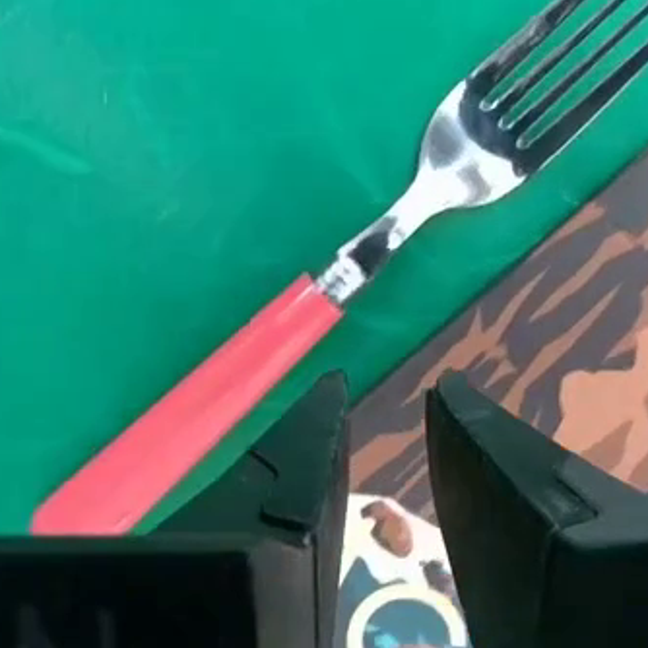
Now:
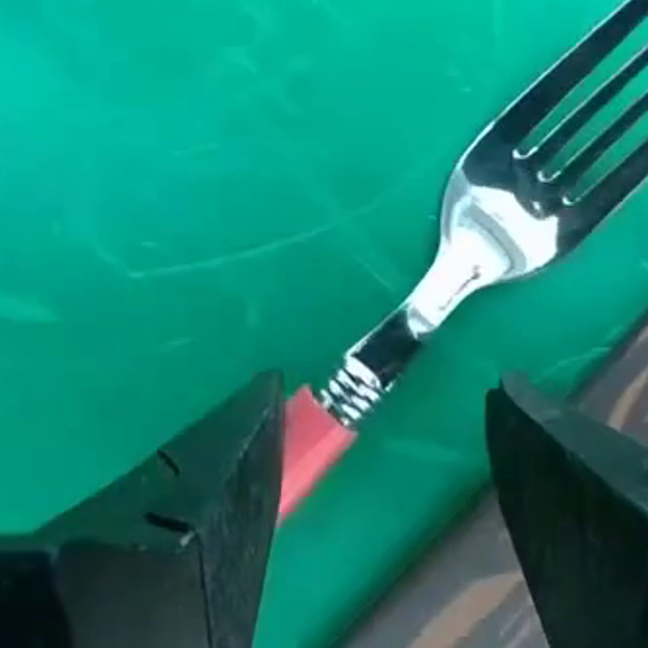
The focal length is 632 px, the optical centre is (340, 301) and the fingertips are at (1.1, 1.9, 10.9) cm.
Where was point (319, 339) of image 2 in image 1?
[315, 224]
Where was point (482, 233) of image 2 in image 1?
[453, 165]
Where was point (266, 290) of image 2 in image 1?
[278, 178]
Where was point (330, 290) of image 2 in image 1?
[325, 179]
